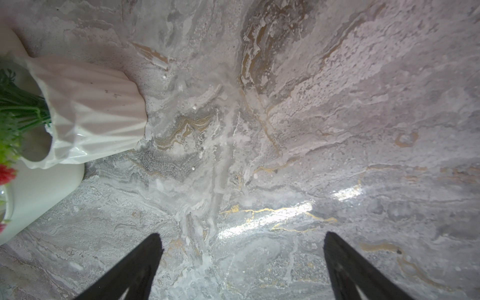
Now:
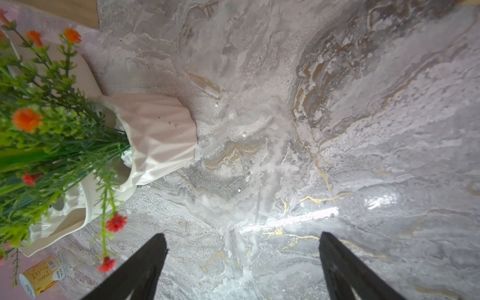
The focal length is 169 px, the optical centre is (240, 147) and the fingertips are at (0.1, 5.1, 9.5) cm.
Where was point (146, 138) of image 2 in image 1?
[72, 103]
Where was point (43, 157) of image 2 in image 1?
out of view
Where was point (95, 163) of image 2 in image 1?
out of view
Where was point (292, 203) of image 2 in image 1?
[246, 176]
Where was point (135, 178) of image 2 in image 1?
[60, 150]
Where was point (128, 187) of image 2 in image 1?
[52, 161]
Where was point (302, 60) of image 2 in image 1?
[246, 24]
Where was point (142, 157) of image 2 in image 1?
[66, 124]
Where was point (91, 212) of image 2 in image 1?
[13, 207]
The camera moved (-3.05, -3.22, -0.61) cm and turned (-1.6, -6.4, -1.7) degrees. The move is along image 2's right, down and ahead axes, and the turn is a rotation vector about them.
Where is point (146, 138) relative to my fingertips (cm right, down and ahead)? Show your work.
Match in image 1: (72, 103)
Lens distortion: small
Corrected for the turn = (72, 103) rotated by (1.6, 6.4, 1.7) degrees = (106, 98)
Parallax in x = 106 - 146 = -40 px
Pixels from centre = 106 - 240 = -134 px
Depth = (focal length * move right - pixels from centre * move ahead) / parallax = (169 * (-3.05) - (-134) * (-0.61)) / (-40) = (-515.45 - 81.74) / (-40) = -597.19 / (-40) = 14.9 cm
Right of the camera = (x - centre x) * depth / focal length = (146 - 240) * 14.9 / 169 = -8.3 cm
Down from the camera = (y - centre y) * depth / focal length = (138 - 147) * 14.9 / 169 = -0.8 cm
From the fingertips = (right, down, depth) - fingertips = (-8.3, -0.8, 14.9) - (0.1, 5.1, 9.5) = (-8.4, -5.9, 5.4) cm
Would closing now pinch that exact spot? no
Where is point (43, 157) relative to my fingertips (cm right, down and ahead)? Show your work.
Match in image 1: out of view, so can't triangulate
Depth: about 11.0 cm
Right of the camera = (x - centre x) * depth / focal length = (43 - 240) * 11.0 / 169 = -12.8 cm
Down from the camera = (y - centre y) * depth / focal length = (157 - 147) * 11.0 / 169 = 0.7 cm
From the fingertips = (right, down, depth) - fingertips = (-12.8, 0.7, 11.0) - (0.1, 5.1, 9.5) = (-12.9, -4.4, 1.5) cm
Would closing now pinch that exact spot? no
